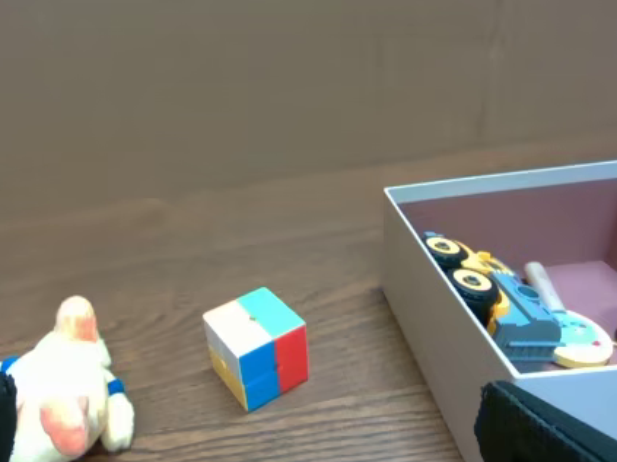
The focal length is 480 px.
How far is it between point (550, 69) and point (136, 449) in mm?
647

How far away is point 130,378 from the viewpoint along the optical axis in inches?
12.68

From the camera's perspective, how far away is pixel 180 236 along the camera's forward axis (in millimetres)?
493

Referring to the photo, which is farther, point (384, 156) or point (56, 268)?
point (384, 156)

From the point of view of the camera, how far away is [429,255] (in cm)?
28.3

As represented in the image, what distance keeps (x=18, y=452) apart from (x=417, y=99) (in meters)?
0.560

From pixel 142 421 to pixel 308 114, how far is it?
1.363 feet

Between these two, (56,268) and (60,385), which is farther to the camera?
(56,268)

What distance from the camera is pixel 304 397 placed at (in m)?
0.307

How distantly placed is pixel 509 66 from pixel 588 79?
116 mm

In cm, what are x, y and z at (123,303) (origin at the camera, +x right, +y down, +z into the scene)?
(-16.1, 6.3, 39.6)

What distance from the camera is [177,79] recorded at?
0.530 metres

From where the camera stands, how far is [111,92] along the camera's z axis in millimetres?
518

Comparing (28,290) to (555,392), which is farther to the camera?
(28,290)

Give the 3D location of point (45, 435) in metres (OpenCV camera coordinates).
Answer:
(-0.137, 0.107, 0.231)

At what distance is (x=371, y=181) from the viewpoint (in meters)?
0.587

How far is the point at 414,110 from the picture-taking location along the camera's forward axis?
624 mm
